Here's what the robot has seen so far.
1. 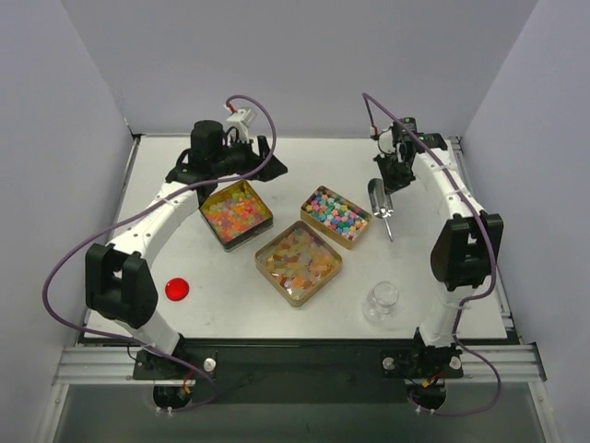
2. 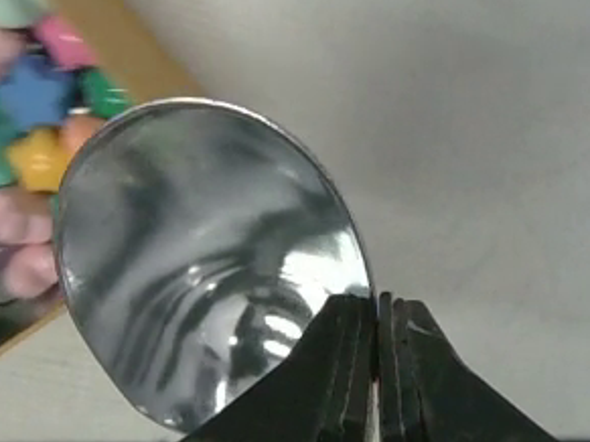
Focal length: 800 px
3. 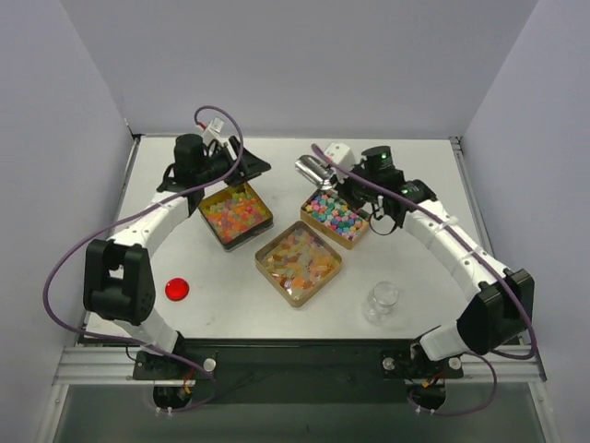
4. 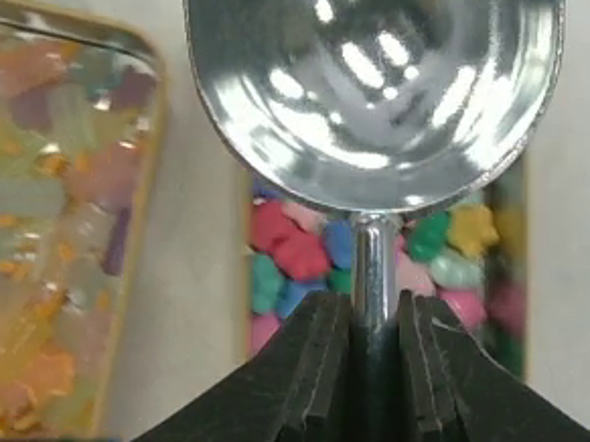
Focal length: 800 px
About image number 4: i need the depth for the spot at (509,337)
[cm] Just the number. 34
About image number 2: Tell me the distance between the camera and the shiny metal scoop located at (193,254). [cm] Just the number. 16
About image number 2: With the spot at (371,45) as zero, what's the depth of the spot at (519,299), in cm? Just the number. 4
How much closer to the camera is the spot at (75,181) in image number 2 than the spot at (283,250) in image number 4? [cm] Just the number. 18
